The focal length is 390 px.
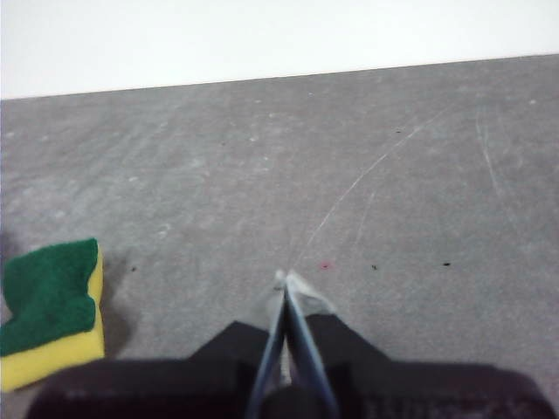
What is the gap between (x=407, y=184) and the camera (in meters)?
0.40

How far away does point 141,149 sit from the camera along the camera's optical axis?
1.751ft

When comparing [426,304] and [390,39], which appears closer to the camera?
[426,304]

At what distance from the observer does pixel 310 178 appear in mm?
425

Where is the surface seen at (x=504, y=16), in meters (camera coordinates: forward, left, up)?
(0.671, -0.371, 0.328)

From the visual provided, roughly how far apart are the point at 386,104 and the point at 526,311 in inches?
15.48

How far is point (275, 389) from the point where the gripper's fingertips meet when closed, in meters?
0.04

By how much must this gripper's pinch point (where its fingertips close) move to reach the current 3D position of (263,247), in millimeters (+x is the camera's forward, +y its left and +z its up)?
(204, 20, -8)

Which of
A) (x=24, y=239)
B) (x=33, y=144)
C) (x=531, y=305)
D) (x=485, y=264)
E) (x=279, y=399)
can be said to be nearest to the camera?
(x=279, y=399)

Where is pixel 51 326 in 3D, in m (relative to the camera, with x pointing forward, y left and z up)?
(0.239, 0.142, -0.072)

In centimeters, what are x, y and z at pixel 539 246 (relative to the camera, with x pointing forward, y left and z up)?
(30.4, -19.4, -2.9)

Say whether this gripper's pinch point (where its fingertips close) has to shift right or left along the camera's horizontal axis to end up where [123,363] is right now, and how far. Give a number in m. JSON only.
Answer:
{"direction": "left", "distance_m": 0.024}

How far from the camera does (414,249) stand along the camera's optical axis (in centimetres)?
31.6

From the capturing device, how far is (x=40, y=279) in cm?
27.7

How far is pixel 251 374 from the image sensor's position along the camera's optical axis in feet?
0.23

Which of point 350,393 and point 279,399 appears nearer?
point 350,393

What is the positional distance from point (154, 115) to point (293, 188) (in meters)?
0.35

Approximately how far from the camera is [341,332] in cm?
9.2

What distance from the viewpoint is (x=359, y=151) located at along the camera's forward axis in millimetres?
464

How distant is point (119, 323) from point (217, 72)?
59.3 centimetres

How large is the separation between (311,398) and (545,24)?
0.81 meters

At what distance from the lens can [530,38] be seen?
2.258 ft

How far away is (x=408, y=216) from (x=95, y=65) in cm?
70.0

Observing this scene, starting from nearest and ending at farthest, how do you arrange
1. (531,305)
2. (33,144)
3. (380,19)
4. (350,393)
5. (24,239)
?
(350,393)
(531,305)
(24,239)
(33,144)
(380,19)

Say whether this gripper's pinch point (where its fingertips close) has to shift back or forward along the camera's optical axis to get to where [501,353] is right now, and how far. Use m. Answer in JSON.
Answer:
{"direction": "forward", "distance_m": 0.100}

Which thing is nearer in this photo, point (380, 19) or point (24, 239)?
point (24, 239)

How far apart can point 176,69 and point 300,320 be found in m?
0.76
